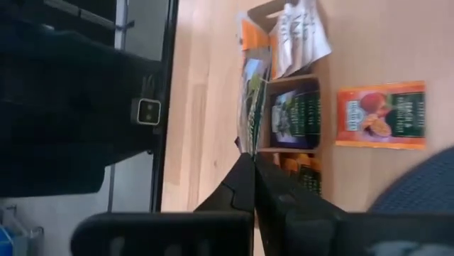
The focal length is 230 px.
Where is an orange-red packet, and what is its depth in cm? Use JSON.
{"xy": [380, 109], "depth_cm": 23.4}
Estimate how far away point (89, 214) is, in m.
2.248
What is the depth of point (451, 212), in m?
0.200
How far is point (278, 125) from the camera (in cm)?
25.2
